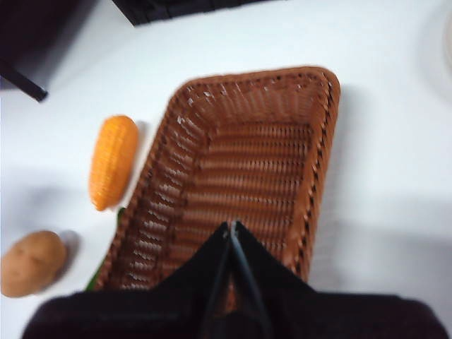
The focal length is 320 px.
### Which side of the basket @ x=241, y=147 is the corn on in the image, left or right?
Left

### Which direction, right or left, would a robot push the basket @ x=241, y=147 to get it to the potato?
Left

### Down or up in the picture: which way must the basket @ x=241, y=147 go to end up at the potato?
Down

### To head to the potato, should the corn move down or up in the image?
Down

